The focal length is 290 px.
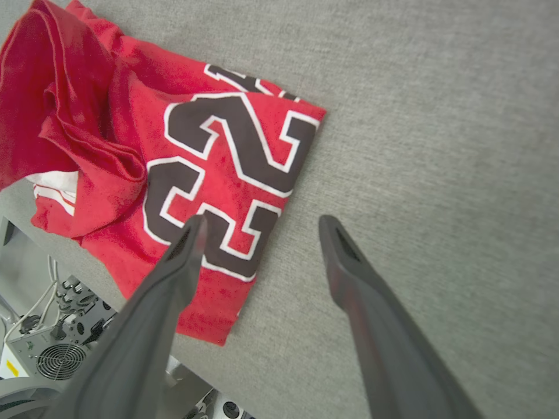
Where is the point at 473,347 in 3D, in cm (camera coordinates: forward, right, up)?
(12.9, 8.5, -6.1)

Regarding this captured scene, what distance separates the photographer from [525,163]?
117 mm

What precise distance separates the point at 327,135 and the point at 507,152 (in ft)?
0.244

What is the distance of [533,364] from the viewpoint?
12.1cm

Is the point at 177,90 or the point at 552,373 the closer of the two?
the point at 552,373

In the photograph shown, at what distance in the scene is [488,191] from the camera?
12.2 cm

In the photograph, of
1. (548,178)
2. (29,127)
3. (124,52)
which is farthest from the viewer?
(124,52)

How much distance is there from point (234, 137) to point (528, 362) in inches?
6.33

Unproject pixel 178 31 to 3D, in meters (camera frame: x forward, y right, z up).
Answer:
(0.177, -0.066, 0.116)

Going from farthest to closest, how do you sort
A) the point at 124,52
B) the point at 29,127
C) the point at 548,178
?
the point at 124,52 > the point at 29,127 > the point at 548,178

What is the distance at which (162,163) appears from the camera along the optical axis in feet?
0.464

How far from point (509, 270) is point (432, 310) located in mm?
35

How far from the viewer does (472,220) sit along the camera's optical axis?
12.5 centimetres

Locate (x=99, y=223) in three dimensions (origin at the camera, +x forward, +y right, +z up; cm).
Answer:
(15.7, -10.5, -0.8)

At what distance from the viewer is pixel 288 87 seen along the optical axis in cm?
15.1

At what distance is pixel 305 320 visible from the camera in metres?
0.158

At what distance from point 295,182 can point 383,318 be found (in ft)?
0.303

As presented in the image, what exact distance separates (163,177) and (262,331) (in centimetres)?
10.6

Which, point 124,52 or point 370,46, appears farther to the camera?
point 124,52

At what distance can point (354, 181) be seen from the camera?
0.464 ft

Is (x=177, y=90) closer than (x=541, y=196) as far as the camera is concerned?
No

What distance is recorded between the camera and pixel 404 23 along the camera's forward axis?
13.0 centimetres

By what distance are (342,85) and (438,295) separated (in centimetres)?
10.7
